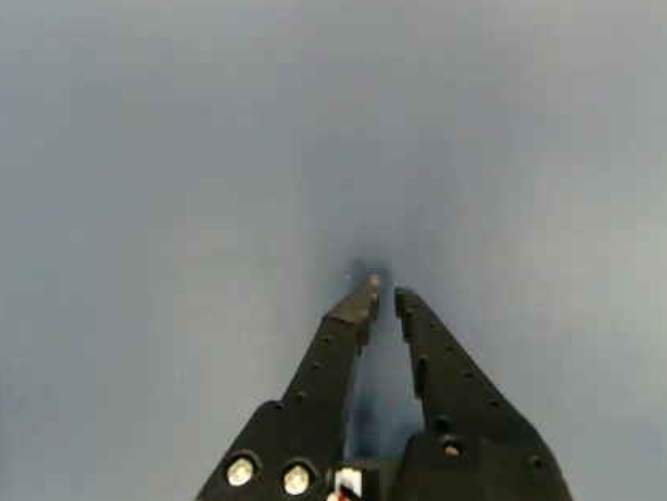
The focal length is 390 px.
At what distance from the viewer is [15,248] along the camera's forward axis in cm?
16.3

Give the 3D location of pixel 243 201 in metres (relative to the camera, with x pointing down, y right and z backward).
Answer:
(-0.019, -0.034, -0.154)

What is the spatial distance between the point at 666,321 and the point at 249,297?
0.16 metres

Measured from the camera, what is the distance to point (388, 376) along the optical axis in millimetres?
162

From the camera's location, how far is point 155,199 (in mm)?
156

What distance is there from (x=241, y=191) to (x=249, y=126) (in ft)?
0.08

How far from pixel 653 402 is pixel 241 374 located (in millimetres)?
164

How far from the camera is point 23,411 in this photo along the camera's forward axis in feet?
0.57

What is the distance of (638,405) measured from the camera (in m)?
0.16

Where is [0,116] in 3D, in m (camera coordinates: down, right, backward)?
(-0.052, -0.126, -0.156)

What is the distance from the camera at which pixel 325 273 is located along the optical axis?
156 mm

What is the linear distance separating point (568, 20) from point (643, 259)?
9.8 cm

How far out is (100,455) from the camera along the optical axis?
0.571 ft

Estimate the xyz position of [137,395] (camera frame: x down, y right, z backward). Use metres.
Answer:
(0.055, -0.075, -0.169)

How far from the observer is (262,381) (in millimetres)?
165

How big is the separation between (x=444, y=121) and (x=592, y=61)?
0.202 ft

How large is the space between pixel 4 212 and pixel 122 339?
66mm

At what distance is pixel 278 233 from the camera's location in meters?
0.15
